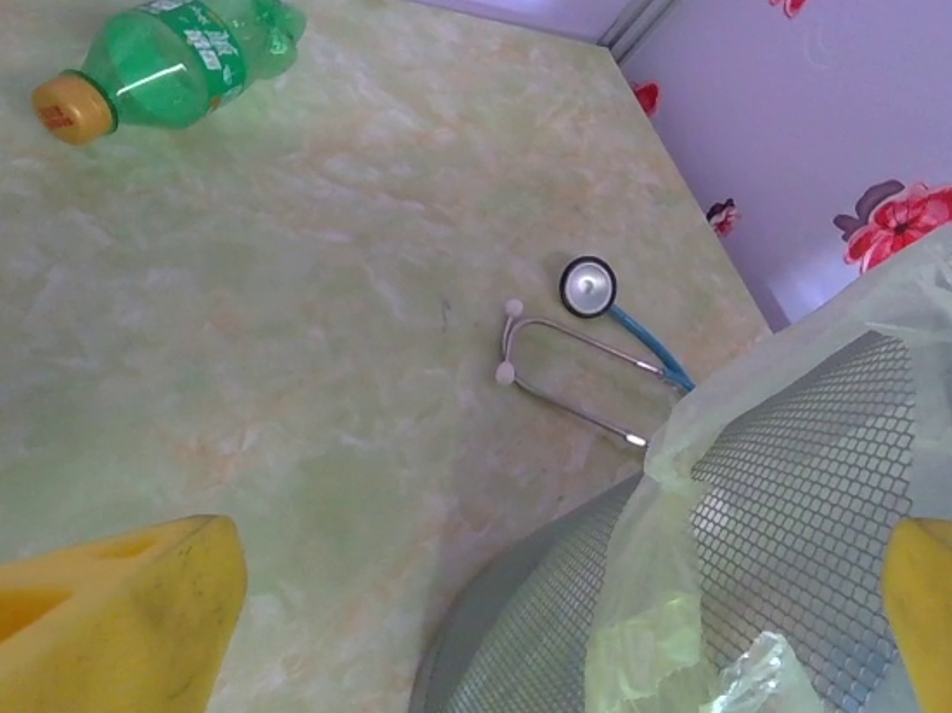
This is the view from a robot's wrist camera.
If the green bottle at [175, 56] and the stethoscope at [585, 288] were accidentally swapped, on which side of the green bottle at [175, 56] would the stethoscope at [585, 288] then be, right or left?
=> left
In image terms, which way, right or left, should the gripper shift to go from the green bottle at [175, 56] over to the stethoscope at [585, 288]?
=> right
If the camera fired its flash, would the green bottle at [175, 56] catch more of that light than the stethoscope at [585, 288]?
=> yes
